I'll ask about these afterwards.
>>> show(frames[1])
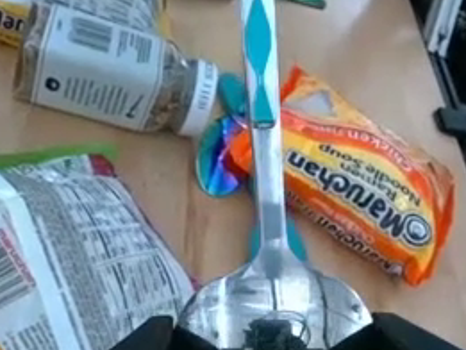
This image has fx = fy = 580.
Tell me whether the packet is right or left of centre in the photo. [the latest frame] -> Left.
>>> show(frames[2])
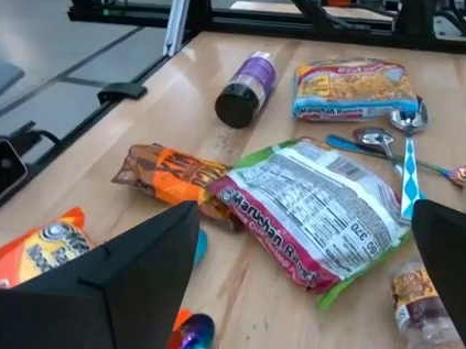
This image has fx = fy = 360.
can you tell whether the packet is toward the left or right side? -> Right.
